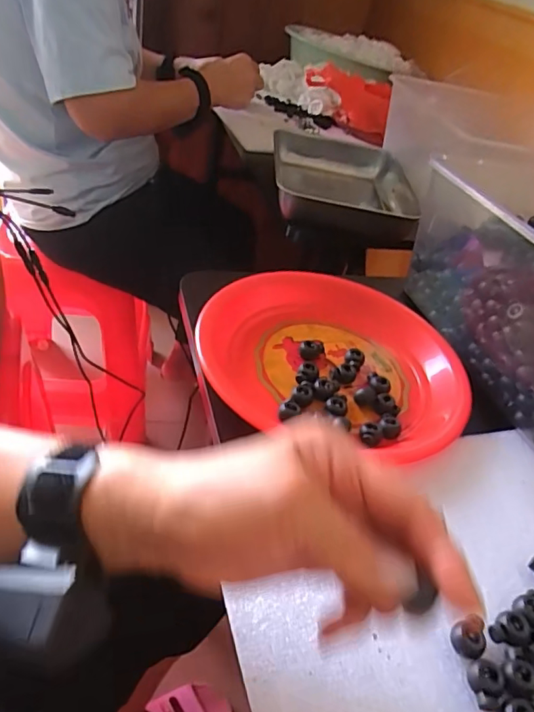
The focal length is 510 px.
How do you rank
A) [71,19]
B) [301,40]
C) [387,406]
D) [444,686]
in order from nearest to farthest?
[444,686] → [387,406] → [71,19] → [301,40]

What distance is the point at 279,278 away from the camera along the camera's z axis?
50.6 centimetres

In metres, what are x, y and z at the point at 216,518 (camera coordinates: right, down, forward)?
(-0.021, 0.067, 0.210)

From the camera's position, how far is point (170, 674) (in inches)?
36.55

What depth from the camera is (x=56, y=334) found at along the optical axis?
1472 millimetres

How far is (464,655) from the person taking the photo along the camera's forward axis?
27.5 centimetres

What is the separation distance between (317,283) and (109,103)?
0.407 m

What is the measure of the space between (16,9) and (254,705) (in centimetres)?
76.7

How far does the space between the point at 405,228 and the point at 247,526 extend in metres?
0.537

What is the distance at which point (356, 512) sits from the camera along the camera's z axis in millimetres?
217

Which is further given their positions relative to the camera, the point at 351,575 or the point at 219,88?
the point at 219,88

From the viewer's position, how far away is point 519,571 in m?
0.323

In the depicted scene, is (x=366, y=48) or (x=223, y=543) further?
(x=366, y=48)

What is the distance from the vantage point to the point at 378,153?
82.0 centimetres

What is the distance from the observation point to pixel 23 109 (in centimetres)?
71.6

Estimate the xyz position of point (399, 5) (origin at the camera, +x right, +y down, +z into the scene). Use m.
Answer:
(0.318, -0.839, 1.224)

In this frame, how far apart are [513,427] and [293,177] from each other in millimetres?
563

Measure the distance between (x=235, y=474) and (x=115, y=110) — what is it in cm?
64.1

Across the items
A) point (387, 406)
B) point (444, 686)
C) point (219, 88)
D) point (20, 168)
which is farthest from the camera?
point (219, 88)

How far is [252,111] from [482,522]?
2.720ft

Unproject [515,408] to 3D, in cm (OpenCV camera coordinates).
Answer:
(20.8, 4.4, 42.9)

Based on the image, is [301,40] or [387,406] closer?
[387,406]

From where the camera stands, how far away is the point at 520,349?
42.1cm
